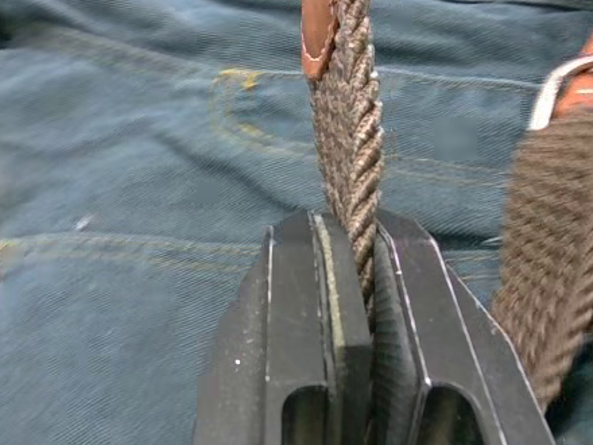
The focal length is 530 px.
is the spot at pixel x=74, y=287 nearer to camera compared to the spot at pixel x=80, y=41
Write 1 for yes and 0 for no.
1
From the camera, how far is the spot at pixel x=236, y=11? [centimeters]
The depth is 24.8cm.
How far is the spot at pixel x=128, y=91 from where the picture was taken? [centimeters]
23.8cm.
